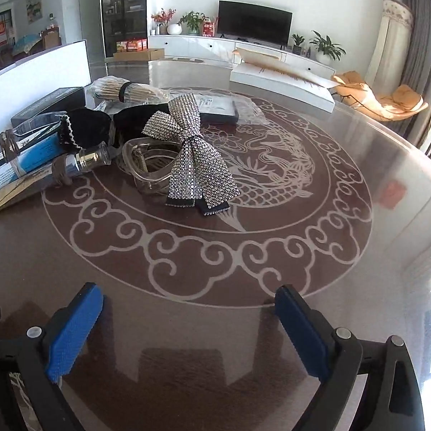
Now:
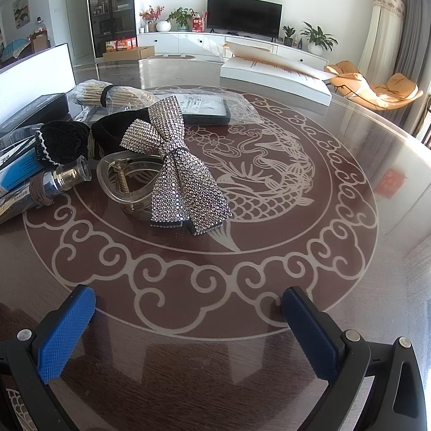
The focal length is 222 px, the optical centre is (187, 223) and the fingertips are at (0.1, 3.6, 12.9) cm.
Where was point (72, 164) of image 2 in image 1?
[94, 148]
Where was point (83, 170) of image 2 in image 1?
[105, 154]
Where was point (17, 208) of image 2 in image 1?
[36, 187]
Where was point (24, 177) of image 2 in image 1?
[45, 160]
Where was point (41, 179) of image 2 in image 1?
[64, 160]
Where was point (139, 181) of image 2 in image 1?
[153, 167]
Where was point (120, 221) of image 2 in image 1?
[136, 201]
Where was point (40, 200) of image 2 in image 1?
[61, 179]
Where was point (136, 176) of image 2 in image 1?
[151, 163]
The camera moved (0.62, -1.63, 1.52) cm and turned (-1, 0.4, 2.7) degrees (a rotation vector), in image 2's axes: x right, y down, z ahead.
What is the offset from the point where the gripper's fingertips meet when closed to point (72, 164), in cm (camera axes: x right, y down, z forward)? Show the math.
Match in image 1: (94, 148)
Lens distortion: too large to triangulate
Depth ≈ 14.5 cm
Right of the camera ≈ -8.6 cm
Down from the camera ≈ -4.4 cm
Offset = (right, down, depth) - fingertips = (-8.6, -4.4, 14.5) - (0.1, 3.6, 12.9) = (-8.7, -8.0, 1.6) cm
If I closed now, would that point be between the fingertips? no
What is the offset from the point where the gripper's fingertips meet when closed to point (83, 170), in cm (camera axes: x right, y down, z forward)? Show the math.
Match in image 1: (105, 154)
Lens distortion: too large to triangulate
Depth ≈ 14.8 cm
Right of the camera ≈ -7.6 cm
Down from the camera ≈ -3.9 cm
Offset = (right, down, depth) - fingertips = (-7.6, -3.9, 14.8) - (0.1, 3.6, 12.9) = (-7.7, -7.5, 1.9) cm
If I closed now, would that point be between the fingertips? no
